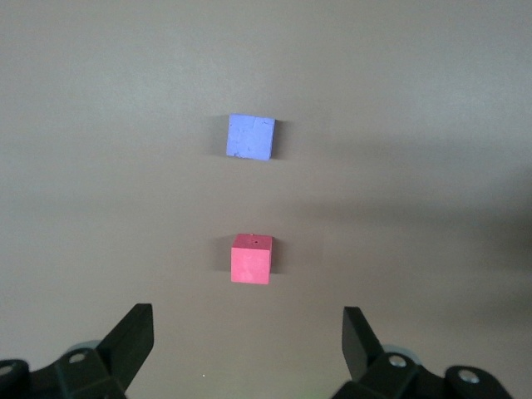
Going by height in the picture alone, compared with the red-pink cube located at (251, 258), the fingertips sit lower.
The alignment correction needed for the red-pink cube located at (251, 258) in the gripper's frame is 1.7 cm left and 5.3 cm down.
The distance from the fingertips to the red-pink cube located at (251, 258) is 33.5 cm.
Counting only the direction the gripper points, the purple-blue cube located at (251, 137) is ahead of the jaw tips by 29.9 cm.
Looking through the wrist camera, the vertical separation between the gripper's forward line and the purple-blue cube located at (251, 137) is 12.8 cm up.
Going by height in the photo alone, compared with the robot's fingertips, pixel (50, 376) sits lower.
